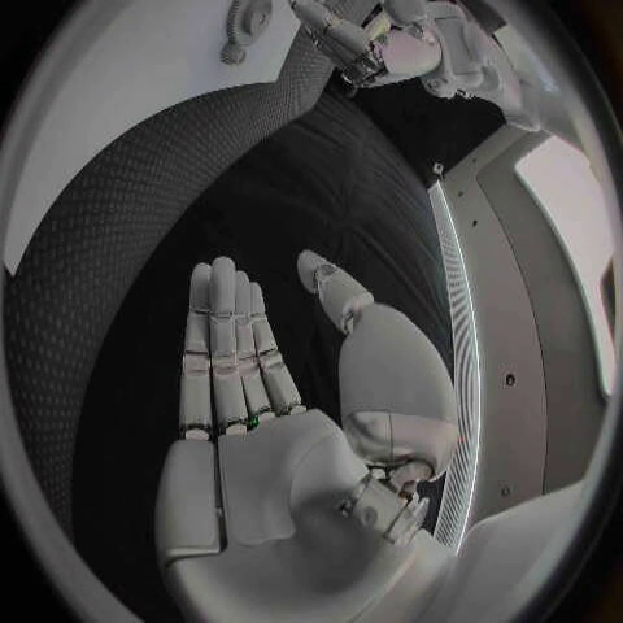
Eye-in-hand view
camera to the spot at pixel (184, 142) distance pls
Options: 6.5 centimetres | 9.2 centimetres | 13.0 centimetres
13.0 centimetres

Which is the far one, the spot at pixel (174, 169) or the spot at pixel (218, 130)?
Options: the spot at pixel (174, 169) | the spot at pixel (218, 130)
the spot at pixel (218, 130)

Distance between the spot at pixel (177, 175) and the spot at pixel (197, 146) please
Options: 5.7 centimetres | 4.0 centimetres
4.0 centimetres

What's the depth of the spot at pixel (197, 146) in this frame?
Options: 9.1 centimetres | 15.4 centimetres
15.4 centimetres

How far apart, point to point, are the spot at pixel (184, 142) and the spot at pixel (186, 165)?
2.9 centimetres

Please tell me the depth of the spot at pixel (186, 165) as seen from the camera.
Options: 9.2 centimetres | 15.5 centimetres | 26.1 centimetres
15.5 centimetres

At what distance from the camera does the spot at pixel (177, 175) appear?
Options: 9.0 centimetres | 15.1 centimetres
15.1 centimetres

